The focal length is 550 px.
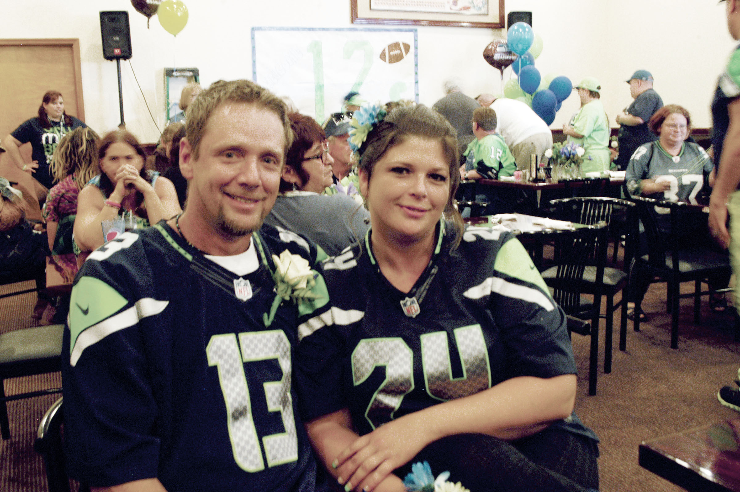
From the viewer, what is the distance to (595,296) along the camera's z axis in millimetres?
2928

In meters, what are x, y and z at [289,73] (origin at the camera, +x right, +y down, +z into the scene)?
(-1.11, -2.36, 7.56)

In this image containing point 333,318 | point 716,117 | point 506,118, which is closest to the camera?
point 333,318

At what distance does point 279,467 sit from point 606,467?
5.35 feet

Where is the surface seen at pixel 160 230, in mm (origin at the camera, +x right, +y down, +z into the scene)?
(-431, -33, 1135)

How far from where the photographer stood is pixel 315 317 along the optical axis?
1.18 metres

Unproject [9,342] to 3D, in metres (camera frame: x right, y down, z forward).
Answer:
(-1.47, 0.39, 2.24)

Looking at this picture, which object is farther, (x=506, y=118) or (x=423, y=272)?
(x=506, y=118)

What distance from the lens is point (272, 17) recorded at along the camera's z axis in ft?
24.5

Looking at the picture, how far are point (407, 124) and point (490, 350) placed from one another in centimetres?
55

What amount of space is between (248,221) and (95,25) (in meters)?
7.08

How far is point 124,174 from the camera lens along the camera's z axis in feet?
8.07

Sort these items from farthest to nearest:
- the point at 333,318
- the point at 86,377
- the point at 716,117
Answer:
the point at 716,117, the point at 333,318, the point at 86,377

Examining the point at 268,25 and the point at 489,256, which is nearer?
the point at 489,256

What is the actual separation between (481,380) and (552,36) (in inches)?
342

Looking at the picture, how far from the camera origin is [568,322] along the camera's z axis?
205 centimetres

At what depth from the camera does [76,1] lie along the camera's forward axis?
22.1ft

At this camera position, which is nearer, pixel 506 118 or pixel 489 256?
pixel 489 256

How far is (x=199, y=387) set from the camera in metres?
1.03

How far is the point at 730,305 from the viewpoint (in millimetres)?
4098

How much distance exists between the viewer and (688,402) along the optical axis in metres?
2.72

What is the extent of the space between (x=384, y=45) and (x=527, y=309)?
7368mm

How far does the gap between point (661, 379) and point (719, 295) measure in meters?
1.73
